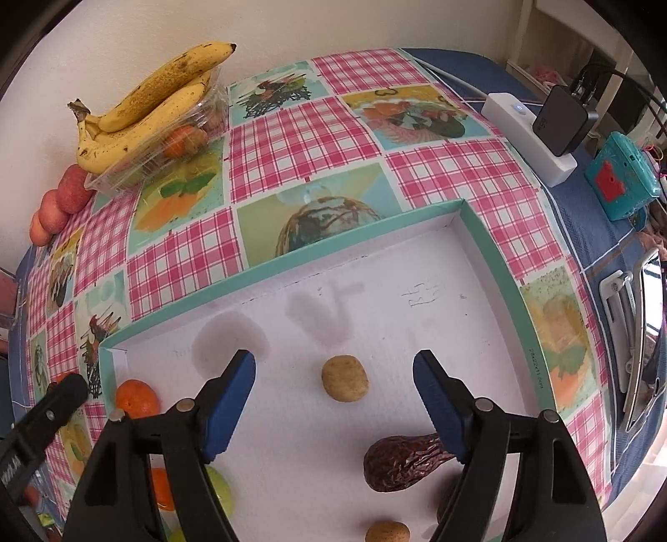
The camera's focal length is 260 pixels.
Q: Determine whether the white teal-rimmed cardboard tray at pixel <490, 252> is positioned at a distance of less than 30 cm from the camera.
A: Yes.
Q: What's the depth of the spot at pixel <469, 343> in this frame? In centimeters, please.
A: ~13.9 cm.
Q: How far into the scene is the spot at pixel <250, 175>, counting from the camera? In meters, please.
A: ~0.188 m.
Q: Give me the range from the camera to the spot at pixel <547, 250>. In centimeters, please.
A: ~15.0 cm.
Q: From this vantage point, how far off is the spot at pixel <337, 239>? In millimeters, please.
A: ~138 mm.
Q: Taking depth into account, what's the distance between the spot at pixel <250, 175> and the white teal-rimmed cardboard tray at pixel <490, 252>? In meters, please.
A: ~0.185 m.
